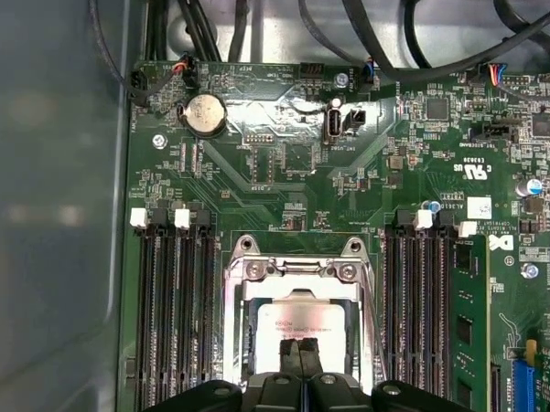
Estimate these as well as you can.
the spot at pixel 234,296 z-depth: 184mm
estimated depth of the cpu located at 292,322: 177mm
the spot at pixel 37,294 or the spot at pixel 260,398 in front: the spot at pixel 260,398
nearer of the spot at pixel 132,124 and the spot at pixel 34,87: the spot at pixel 34,87
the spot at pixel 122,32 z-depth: 183mm
